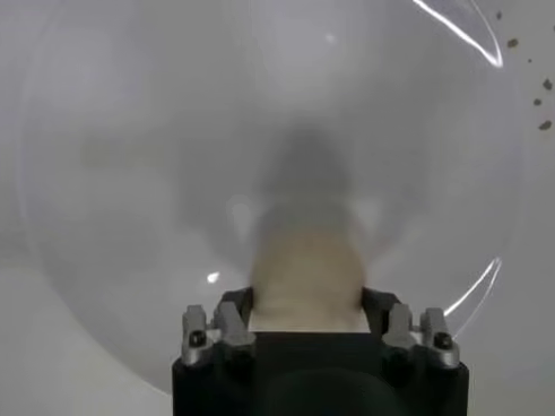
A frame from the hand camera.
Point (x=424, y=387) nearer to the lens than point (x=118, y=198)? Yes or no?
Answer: Yes
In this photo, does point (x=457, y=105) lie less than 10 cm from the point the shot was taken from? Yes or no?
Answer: No
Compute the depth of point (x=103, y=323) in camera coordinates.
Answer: 24.7 cm
